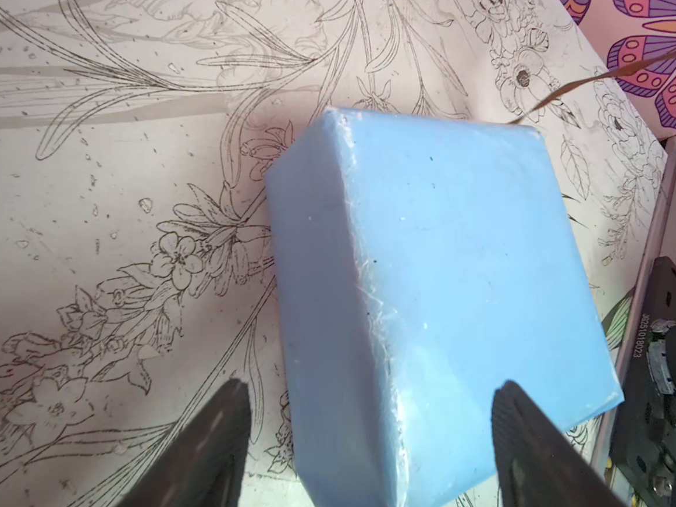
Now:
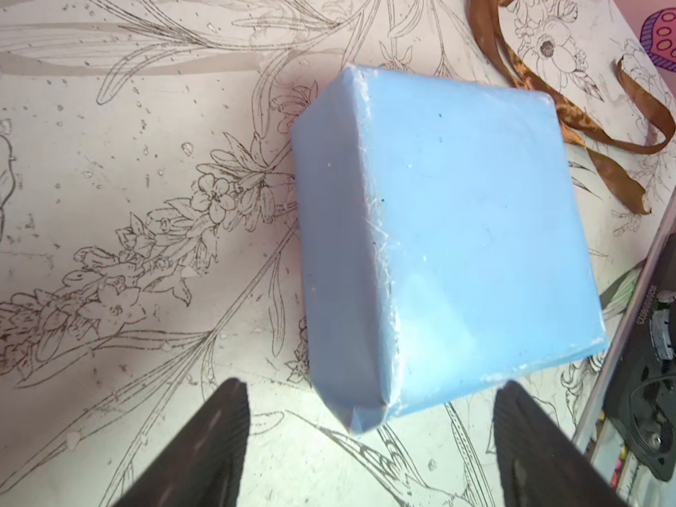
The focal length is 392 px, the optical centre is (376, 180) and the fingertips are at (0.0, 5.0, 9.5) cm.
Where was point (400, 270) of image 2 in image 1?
[399, 344]
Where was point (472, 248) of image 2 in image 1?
[476, 305]
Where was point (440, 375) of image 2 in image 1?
[450, 464]
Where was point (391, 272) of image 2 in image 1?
[389, 347]
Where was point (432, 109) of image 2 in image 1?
[422, 152]
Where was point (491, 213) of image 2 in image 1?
[492, 263]
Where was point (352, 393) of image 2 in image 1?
[350, 497]
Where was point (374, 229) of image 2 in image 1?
[367, 296]
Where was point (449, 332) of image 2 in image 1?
[457, 406]
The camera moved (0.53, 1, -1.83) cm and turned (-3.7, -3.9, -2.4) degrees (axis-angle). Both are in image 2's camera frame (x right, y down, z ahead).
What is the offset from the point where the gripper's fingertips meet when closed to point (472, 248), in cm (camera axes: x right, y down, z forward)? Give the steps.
Same point in image 1: (476, 305)
Lens distortion: small
Corrected for the turn = (476, 305) rotated by (3.7, 3.9, 2.4) degrees = (498, 284)
Parallax in y = 284 - 248 = 36 px
Pixels from centre = 284 - 180 = 104 px
Depth = (focal length × move down - pixels from centre × move ahead) / parallax = (392 × 1 - 104 × (-1.83)) / 36 = (392 - (-190.32)) / 36 = 582.32 / 36 = 16.2 cm
Right of the camera ≈ 4.0 cm
Down from the camera ≈ 2.6 cm
From the fingertips = (right, down, depth) - fingertips = (4.0, 2.6, 16.2) - (0.0, 5.0, 9.5) = (4.0, -2.4, 6.7) cm
Between the fingers? no
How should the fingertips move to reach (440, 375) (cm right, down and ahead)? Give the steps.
Same point in image 1: (450, 464)
Lens distortion: small
Corrected for the turn = (450, 464) rotated by (3.7, 3.9, 2.4) degrees = (463, 434)
Parallax in y = 434 - 375 = 59 px
Pixels from centre = 434 - 180 = 254 px
Depth = (focal length × move down - pixels from centre × move ahead) / parallax = (392 × 1 - 254 × (-1.83)) / 59 = (392 - (-464.82)) / 59 = 856.82 / 59 = 14.5 cm
Right of the camera ≈ 2.4 cm
Down from the camera ≈ 6.7 cm
From the fingertips = (right, down, depth) - fingertips = (2.4, 6.7, 14.5) - (0.0, 5.0, 9.5) = (2.4, 1.7, 5.0) cm
Between the fingers? no
